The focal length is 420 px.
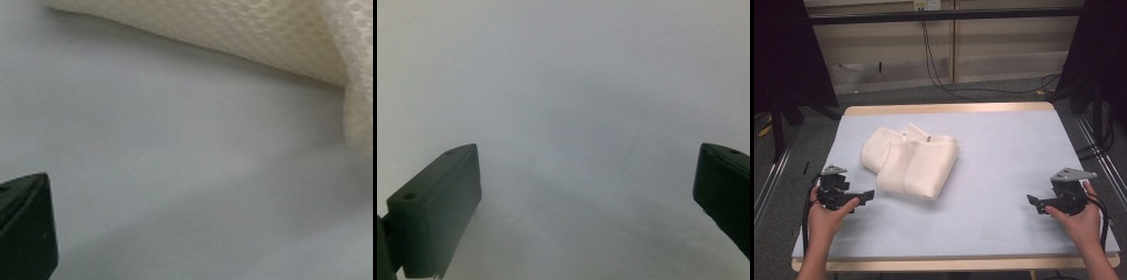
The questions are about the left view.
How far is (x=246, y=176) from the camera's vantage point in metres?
0.147

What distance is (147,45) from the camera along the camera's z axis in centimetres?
16.8

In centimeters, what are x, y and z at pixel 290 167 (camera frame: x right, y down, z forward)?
(3.7, 1.0, 14.9)

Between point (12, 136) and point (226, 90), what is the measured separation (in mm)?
79

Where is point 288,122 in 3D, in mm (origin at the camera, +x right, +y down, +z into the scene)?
(39, -6, 158)

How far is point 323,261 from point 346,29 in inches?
2.95

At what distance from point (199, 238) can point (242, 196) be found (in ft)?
0.070

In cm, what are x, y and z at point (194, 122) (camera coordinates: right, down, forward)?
(0.3, -0.6, 15.5)

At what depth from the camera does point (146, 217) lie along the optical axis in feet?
0.448

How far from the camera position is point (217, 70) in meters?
0.167

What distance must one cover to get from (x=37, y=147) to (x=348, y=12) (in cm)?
10.9

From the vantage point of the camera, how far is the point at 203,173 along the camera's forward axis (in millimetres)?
147

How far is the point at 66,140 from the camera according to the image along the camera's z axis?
0.145 meters

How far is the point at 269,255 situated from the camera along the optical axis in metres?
0.136

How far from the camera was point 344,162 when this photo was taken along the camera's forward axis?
0.155 m

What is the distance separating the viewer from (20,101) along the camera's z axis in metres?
0.149
